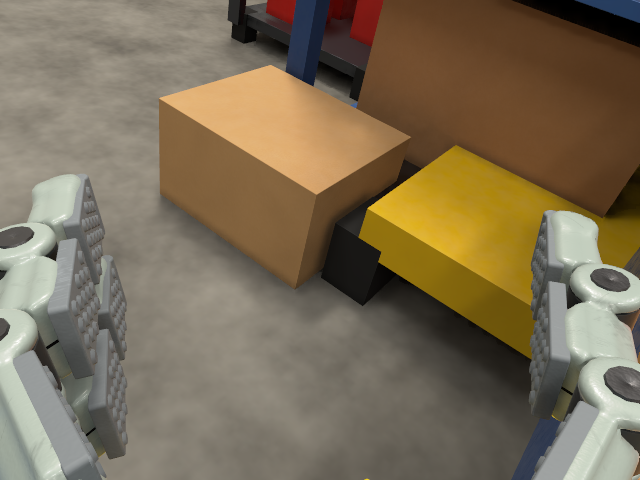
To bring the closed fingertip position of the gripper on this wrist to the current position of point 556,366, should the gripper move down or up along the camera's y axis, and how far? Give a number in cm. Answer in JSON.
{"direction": "down", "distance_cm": 2.3}

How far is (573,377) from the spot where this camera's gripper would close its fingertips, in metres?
0.072

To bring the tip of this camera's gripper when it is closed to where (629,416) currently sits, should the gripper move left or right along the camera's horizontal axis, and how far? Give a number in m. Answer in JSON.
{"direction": "right", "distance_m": 0.050}

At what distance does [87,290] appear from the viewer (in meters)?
0.108

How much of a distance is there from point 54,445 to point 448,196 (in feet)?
4.844

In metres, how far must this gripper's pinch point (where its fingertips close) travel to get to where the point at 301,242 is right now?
1.281

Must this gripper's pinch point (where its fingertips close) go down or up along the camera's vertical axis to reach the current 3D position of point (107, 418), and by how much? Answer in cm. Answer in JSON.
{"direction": "down", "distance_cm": 3.7}

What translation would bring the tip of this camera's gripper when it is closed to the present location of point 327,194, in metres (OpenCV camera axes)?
(0.019, -0.119, 1.219)

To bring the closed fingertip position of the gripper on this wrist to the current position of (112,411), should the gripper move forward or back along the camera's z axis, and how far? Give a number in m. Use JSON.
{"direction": "back", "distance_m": 0.035}

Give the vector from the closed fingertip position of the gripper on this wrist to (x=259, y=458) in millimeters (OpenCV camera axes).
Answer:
(-132, 475, 985)

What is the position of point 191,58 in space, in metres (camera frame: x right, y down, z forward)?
(-0.647, -0.913, 2.619)

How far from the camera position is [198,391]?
48.24 inches

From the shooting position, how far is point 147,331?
1326 mm

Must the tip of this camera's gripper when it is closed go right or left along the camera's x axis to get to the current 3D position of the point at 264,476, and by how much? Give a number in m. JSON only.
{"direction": "left", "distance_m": 0.118}

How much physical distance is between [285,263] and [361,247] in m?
0.231

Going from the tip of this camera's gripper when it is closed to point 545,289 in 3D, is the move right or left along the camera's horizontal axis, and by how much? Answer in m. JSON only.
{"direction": "right", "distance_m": 0.053}

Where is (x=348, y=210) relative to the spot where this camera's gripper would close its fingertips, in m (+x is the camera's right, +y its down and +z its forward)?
(0.084, -0.088, 1.400)

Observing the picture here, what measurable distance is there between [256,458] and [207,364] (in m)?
0.268

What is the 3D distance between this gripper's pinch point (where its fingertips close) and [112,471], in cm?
110.4

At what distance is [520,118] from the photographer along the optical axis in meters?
1.571
